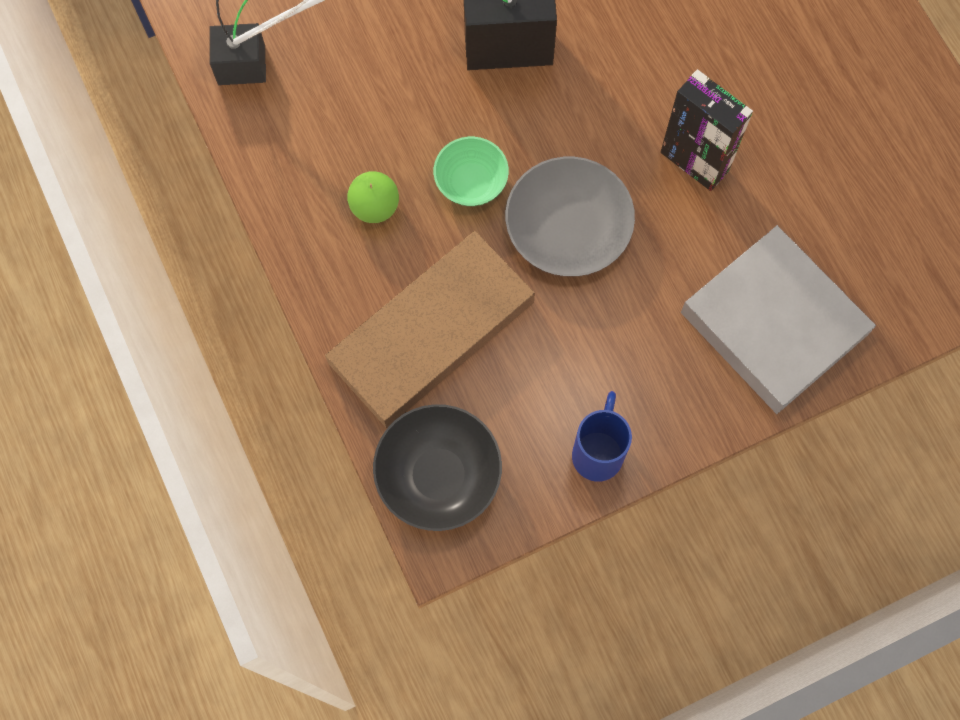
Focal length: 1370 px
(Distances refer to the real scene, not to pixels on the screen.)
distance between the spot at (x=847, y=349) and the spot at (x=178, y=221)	1.48 meters
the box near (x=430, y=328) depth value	1.76 meters
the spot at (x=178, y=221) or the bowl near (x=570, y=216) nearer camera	the bowl near (x=570, y=216)
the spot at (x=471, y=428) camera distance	1.73 meters
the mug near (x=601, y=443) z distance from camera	1.75 meters
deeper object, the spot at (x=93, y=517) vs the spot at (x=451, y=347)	the spot at (x=93, y=517)
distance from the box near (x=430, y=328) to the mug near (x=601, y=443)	0.26 meters
